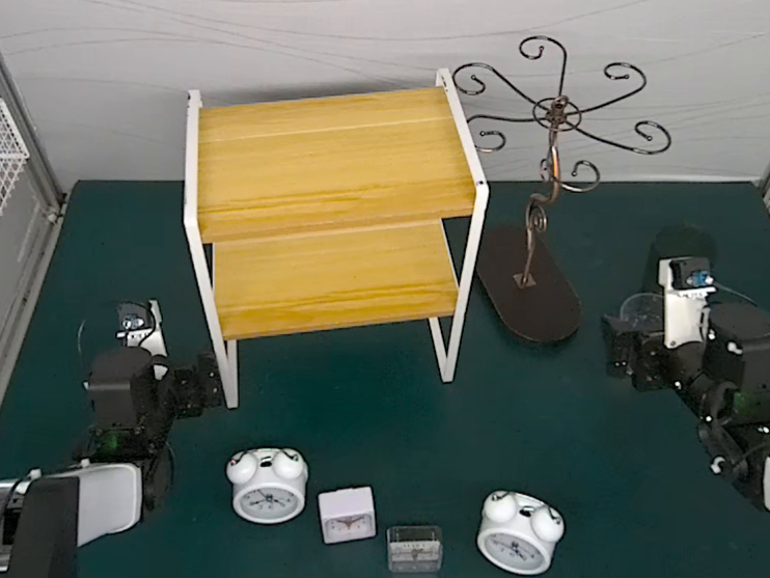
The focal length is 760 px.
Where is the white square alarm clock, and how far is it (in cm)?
(349, 514), 84.2 cm
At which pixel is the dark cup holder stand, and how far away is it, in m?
(537, 284), 1.096 m
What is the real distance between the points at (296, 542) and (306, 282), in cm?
29.9
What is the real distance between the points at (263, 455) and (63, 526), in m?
0.37
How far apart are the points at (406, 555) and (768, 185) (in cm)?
86.5
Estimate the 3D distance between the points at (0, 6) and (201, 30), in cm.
25.9
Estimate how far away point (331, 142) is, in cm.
82.1
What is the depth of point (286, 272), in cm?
92.3
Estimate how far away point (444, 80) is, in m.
0.86
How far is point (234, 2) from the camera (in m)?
1.01
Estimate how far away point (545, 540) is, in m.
0.79
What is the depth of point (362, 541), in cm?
85.6
